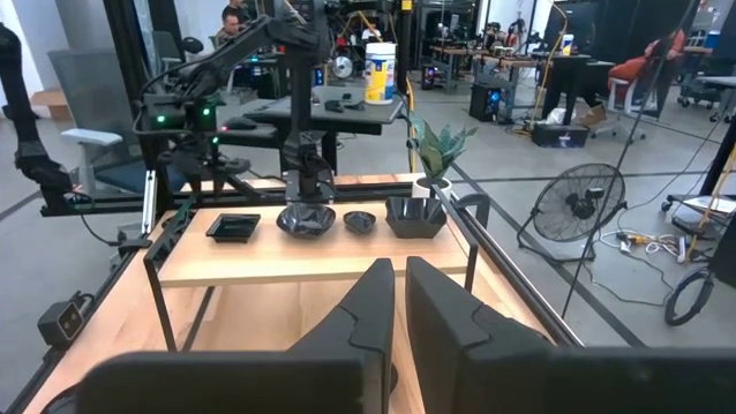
In camera coordinates, the spot at x=400, y=226 has a depth of fifty-three centimetres.
Between the spot at x=425, y=336 and the spot at x=622, y=74, the one lying at greater depth is the spot at x=622, y=74.
The camera is separated from the spot at x=370, y=166 by three hundred twenty-five centimetres.
Of the spot at x=186, y=268 and the spot at x=82, y=62, the shallower in depth is the spot at x=186, y=268.
The 3D distance between the spot at x=622, y=74 and the spot at x=240, y=47 comes to four hundred thirty-one centimetres.
